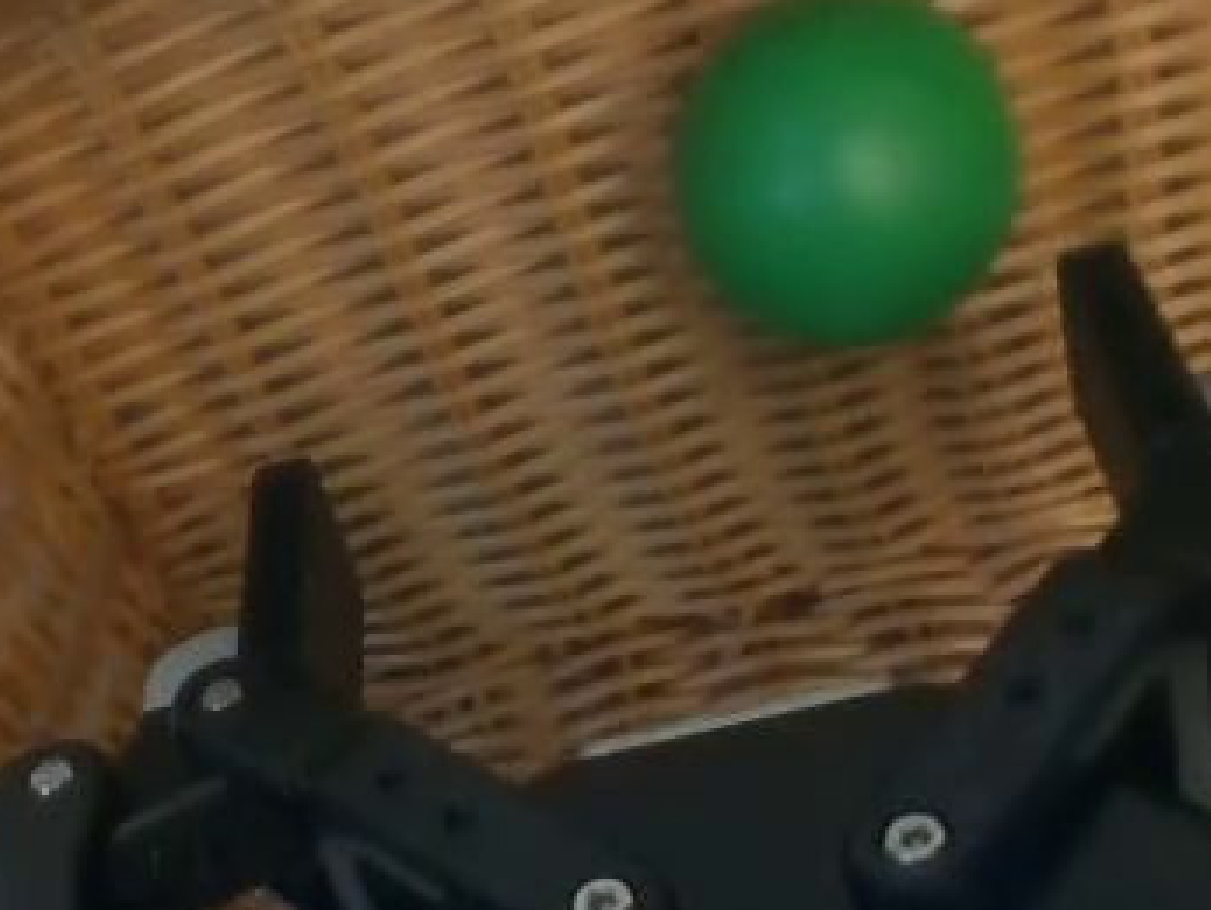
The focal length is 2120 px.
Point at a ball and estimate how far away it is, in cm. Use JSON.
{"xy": [848, 155], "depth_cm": 26.0}
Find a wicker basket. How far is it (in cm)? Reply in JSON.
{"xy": [78, 166], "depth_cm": 30.0}
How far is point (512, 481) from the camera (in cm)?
32.9
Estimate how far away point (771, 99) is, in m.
0.26
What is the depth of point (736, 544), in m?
0.34
